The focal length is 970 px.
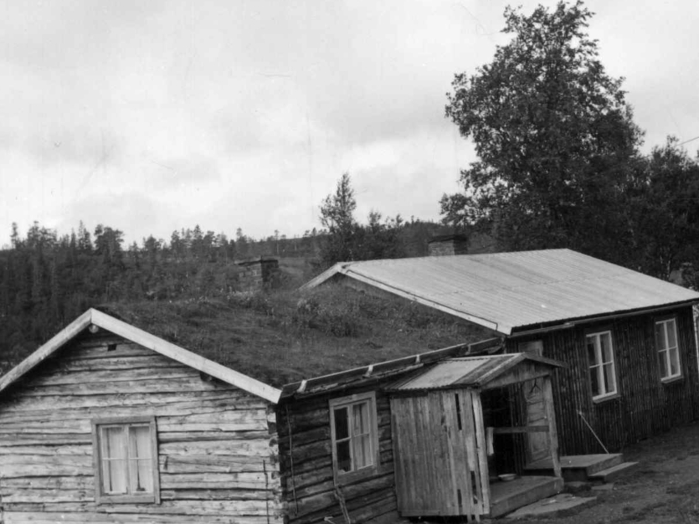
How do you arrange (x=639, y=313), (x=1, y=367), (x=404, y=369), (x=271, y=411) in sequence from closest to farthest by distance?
(x=271, y=411) < (x=404, y=369) < (x=639, y=313) < (x=1, y=367)

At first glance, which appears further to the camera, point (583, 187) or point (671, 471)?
point (583, 187)

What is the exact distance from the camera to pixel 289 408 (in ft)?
46.8

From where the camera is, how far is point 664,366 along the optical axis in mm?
25245

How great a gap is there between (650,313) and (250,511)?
46.4ft

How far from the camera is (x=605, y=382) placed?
22.5 meters

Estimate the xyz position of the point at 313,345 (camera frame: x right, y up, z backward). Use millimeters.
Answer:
(-606, -1408, -16539)

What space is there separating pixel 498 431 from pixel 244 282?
8.41 meters

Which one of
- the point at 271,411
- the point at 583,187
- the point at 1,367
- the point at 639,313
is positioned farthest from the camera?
the point at 583,187

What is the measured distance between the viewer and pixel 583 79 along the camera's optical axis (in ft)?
129

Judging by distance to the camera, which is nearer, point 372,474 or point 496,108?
point 372,474

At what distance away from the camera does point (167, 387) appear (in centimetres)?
1492

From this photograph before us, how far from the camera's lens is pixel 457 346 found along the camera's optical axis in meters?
17.8

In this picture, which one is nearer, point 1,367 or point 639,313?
point 639,313

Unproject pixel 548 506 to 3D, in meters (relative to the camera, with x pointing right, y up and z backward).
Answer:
(3.29, -4.03, -15.99)

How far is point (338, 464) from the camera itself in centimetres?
1533

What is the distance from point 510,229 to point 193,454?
1039 inches

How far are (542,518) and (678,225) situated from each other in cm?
2681

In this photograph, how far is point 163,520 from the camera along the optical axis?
48.8 feet

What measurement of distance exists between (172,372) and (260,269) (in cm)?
820

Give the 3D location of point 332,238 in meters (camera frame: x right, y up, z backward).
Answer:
(-0.73, 1.06, -43.16)

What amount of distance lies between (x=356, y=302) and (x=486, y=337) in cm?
292

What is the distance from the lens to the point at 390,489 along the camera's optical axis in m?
16.0
